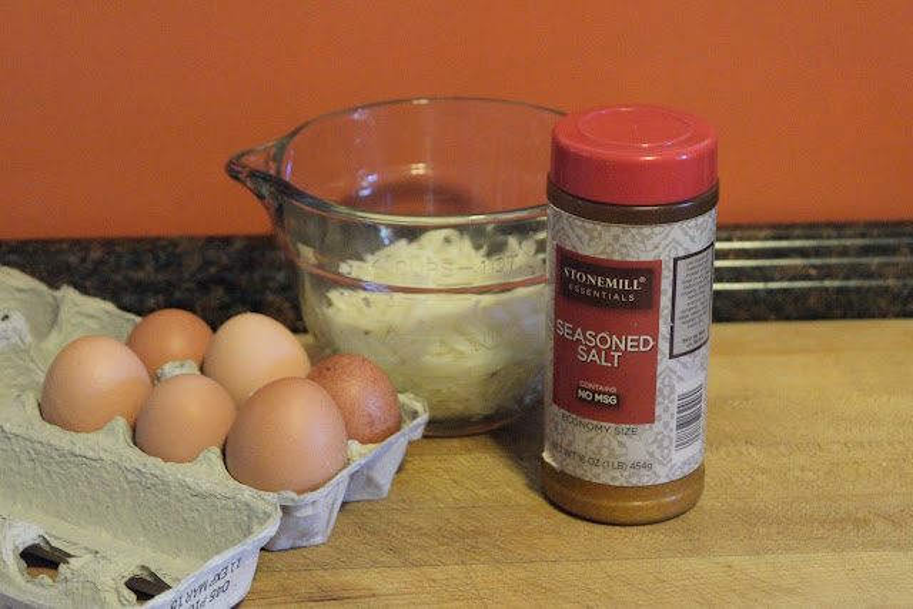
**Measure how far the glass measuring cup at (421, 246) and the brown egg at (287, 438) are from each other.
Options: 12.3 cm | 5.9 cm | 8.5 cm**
12.3 cm

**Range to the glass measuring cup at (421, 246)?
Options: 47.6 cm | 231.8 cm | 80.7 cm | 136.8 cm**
80.7 cm

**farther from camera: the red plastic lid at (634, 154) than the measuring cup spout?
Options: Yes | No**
No

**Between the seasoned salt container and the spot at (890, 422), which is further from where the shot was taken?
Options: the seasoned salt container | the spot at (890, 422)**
the spot at (890, 422)

